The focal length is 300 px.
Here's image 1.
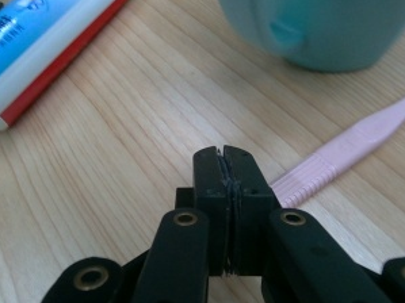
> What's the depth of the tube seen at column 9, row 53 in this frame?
130 millimeters.
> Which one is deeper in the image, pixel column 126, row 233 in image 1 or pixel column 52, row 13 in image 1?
Pixel column 52, row 13 in image 1.
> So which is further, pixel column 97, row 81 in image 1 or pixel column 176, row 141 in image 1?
Pixel column 97, row 81 in image 1.
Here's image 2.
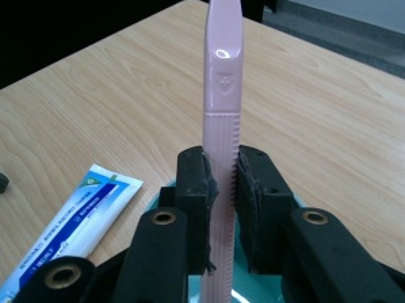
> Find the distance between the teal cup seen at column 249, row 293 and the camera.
212 millimeters.
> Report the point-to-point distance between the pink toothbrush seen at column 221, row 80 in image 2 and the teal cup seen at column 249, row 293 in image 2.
178 millimeters.
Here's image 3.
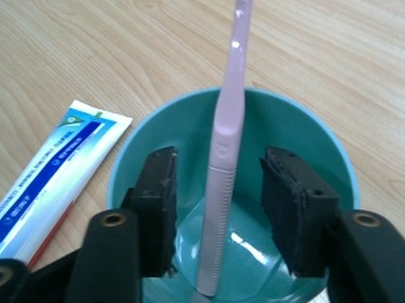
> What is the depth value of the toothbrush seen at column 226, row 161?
125 millimeters.
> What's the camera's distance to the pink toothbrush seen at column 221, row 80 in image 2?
86 millimeters.
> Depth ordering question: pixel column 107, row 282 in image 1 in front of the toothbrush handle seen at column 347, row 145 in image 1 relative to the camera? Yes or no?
Yes.
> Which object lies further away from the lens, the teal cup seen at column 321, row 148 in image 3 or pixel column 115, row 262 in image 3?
The teal cup seen at column 321, row 148 in image 3.
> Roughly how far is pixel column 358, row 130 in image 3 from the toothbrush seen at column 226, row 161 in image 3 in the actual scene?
145 millimeters.
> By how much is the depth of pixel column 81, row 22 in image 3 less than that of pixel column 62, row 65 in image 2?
113 millimeters.
